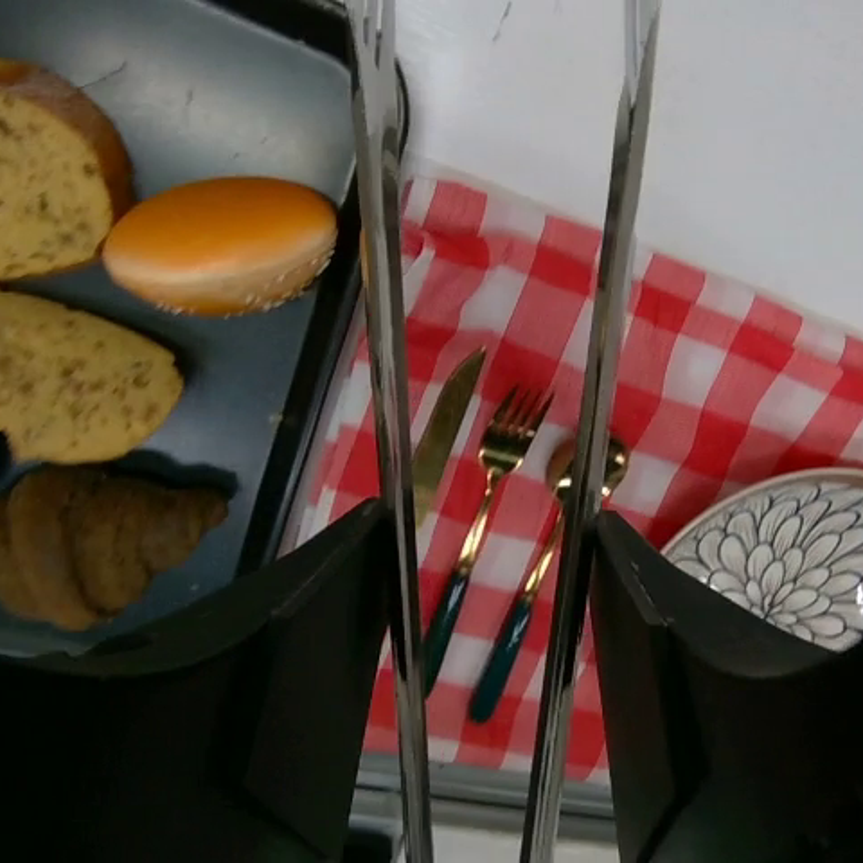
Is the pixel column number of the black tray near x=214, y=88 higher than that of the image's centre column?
no
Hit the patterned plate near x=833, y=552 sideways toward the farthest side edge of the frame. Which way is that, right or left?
left
